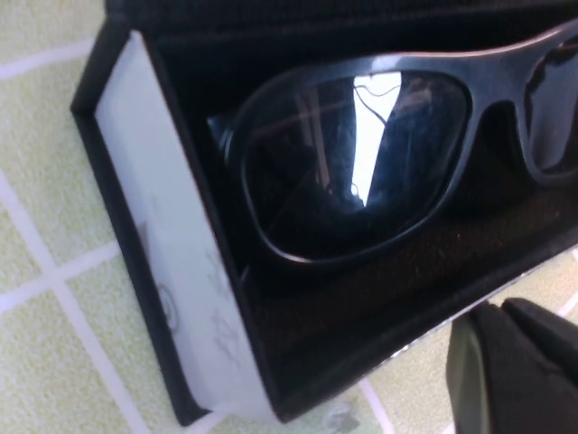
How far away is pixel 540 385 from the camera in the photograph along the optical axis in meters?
0.078

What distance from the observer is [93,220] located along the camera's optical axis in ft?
0.365

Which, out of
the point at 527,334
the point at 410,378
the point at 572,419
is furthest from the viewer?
the point at 410,378

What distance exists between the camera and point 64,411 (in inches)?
3.84

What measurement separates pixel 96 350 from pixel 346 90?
0.067 m

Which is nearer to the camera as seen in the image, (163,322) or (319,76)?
(319,76)

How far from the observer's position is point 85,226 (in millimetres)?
110

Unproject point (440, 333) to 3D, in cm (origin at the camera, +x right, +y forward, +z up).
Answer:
(3.6, 12.9, -2.6)

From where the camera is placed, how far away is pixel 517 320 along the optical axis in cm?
10.0

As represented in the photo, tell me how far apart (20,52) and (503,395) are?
0.109m

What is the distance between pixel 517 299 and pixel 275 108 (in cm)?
6.5

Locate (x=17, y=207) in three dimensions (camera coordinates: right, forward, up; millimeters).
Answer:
(-52, 106, 3)

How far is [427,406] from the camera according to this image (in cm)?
12.1

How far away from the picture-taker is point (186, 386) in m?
0.106

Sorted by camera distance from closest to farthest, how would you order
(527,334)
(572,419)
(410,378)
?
(572,419), (527,334), (410,378)

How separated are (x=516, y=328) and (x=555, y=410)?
0.084 ft

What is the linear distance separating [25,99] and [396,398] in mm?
99

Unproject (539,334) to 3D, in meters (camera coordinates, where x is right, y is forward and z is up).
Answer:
(0.043, 0.094, -0.019)

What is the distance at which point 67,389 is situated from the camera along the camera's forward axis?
9.9 cm

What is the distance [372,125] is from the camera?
0.307ft

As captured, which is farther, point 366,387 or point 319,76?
point 366,387

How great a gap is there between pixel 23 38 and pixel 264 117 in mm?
62
